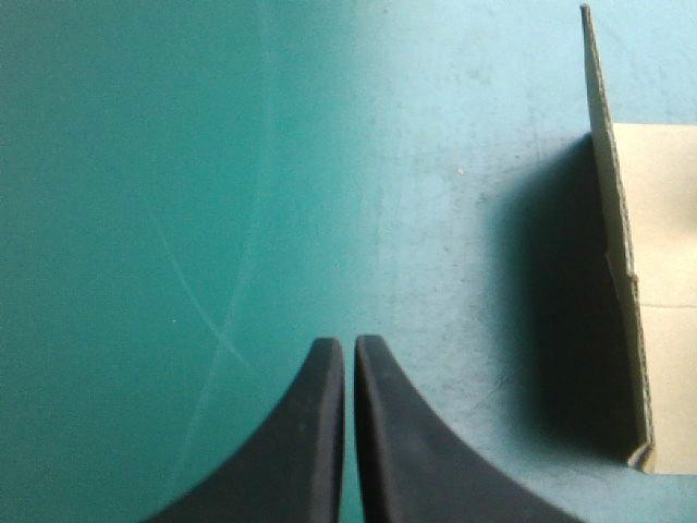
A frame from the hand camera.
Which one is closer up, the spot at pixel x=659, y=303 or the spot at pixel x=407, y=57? The spot at pixel x=659, y=303.
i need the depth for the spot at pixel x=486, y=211 29.2 centimeters.
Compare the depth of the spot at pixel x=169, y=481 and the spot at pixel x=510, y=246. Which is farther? The spot at pixel x=510, y=246.
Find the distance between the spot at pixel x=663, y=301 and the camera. 26.9 centimeters.
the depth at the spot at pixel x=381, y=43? 34.0 centimeters.
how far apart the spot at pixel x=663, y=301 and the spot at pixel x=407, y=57 19.7 centimeters.
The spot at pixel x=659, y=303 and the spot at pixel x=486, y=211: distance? 9.4 centimeters.
